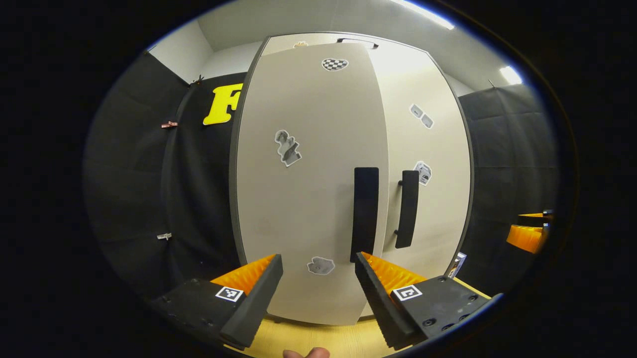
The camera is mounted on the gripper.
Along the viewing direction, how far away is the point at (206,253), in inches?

Somewhere near 26.1 inches.

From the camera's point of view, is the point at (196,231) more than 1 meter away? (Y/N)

N

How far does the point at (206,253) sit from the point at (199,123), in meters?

It comes to 0.860 meters.

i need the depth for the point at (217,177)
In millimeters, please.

Somewhere near 706 millimeters.

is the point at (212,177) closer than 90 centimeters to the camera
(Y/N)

Y

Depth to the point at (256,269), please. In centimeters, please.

About 10.5 centimeters.

